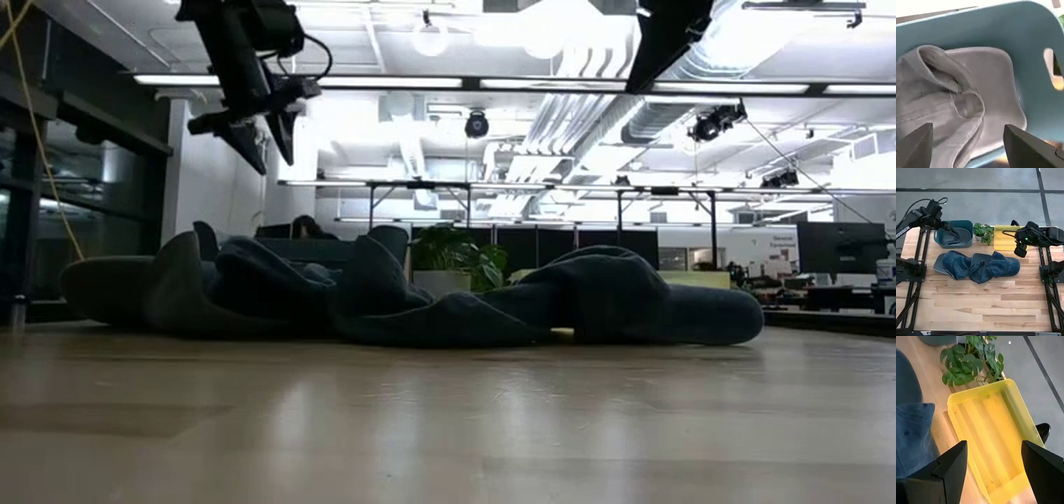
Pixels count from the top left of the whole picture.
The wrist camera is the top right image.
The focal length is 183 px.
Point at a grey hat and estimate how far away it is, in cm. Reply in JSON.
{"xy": [949, 111], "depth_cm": 28.2}
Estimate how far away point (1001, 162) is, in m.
0.32
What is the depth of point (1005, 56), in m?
0.32
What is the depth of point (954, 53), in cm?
26.6
